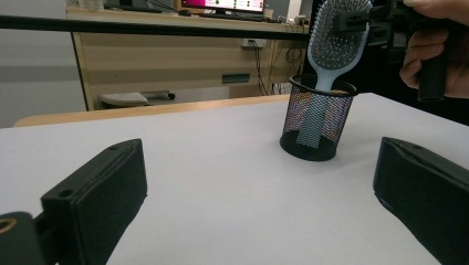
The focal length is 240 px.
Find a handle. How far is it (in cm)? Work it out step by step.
Location: (431, 77)
Opposite edges: (431, 100), (434, 57)
Size in pixels = sqrt((434 - 431)^2 + (100 - 57)^2) = 43 px
True size ≈ 5.0 cm
Depth = focal length * true size / size in pixels = 240 * 5.0 / 43 = 27.9 cm
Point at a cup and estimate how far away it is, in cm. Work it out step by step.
Location: (318, 109)
Opposite edges: (287, 113), (345, 124)
Size in pixels = sqrt((345 - 287)^2 + (124 - 113)^2) = 59 px
True size ≈ 7.5 cm
Depth = focal length * true size / size in pixels = 240 * 7.5 / 59 = 30.5 cm
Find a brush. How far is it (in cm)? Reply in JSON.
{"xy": [334, 48], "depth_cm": 31.3}
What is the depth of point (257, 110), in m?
0.474
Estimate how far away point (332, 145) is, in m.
0.322
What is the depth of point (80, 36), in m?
1.152
